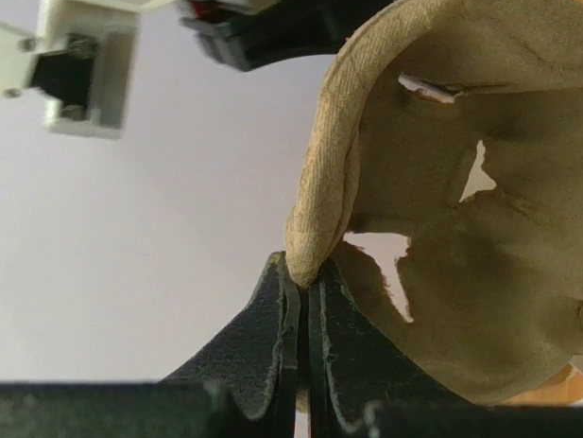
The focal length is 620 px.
Of the surface at [574, 164] and the surface at [129, 352], which one is farther from the camera?
[1] the surface at [574, 164]
[2] the surface at [129, 352]
Answer: 2
Depth to the pulp cup carrier seen at [549, 199], please.
[1] 85 mm
[2] 46 mm
[3] 158 mm
[4] 294 mm
Answer: 3
I want to know how far the surface at [499, 99] is from the camera.
[1] 104 mm
[2] 150 mm
[3] 49 mm
[4] 72 mm
Answer: 2
Estimate how far from the lens the surface at [111, 278] is.
[1] 2866 mm
[2] 1411 mm
[3] 695 mm
Answer: 3
Find the distance between the surface at [459, 334] and the camera.
[1] 158 mm
[2] 82 mm
Answer: 1
90 mm: is the surface at [454, 275] farther than that from the camera?
[1] Yes
[2] No
Answer: 1
What's the depth of the surface at [385, 115] in this frame?
[1] 104 mm
[2] 151 mm
[3] 72 mm
[4] 50 mm
Answer: 2
